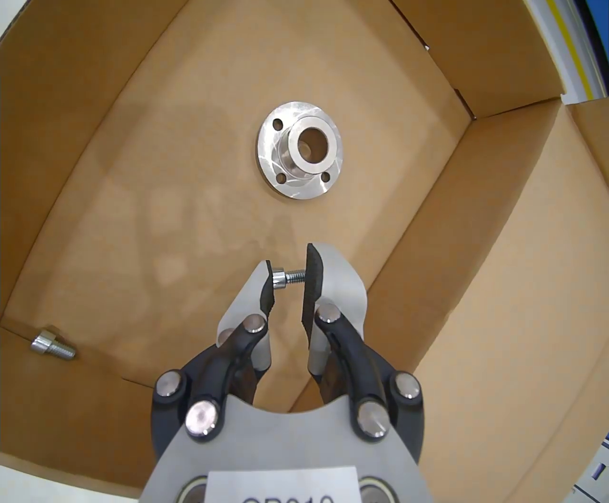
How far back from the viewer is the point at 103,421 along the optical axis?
116 millimetres

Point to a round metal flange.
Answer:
[299,152]

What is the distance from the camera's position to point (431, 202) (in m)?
0.17

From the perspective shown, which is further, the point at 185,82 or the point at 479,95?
the point at 479,95

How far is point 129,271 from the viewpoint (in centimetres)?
13.5

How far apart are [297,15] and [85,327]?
225 millimetres

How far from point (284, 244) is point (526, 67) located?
0.18 metres

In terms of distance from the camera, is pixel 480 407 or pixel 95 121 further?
pixel 480 407

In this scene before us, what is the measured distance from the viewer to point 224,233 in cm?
14.5

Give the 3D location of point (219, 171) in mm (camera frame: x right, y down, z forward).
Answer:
(-45, -45, 137)

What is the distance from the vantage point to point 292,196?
0.478 feet

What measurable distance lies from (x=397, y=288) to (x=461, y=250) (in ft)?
0.15

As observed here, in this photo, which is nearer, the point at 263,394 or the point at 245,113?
the point at 245,113

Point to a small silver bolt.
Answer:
(289, 276)

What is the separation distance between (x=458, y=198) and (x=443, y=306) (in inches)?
3.13

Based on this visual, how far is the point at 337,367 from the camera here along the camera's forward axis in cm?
7.4

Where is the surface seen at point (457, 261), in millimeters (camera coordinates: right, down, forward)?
(100, 9, 137)

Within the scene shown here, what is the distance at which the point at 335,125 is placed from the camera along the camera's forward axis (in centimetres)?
14.5

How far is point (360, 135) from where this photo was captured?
6.15 inches
